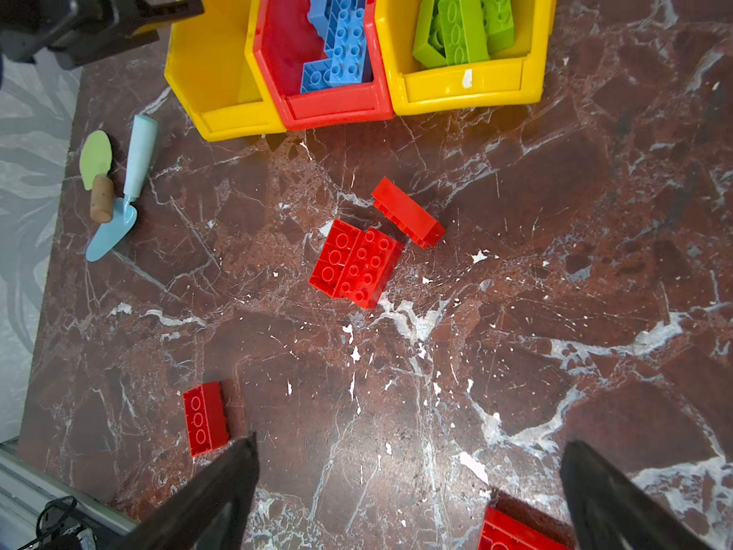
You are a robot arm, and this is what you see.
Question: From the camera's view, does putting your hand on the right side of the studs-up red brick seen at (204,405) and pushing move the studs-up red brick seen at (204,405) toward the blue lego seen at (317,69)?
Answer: no

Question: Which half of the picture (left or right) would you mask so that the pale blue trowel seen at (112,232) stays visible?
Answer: right

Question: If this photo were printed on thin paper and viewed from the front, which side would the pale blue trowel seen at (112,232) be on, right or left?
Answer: left

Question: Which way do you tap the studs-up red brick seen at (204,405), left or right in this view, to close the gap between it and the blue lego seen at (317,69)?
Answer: right

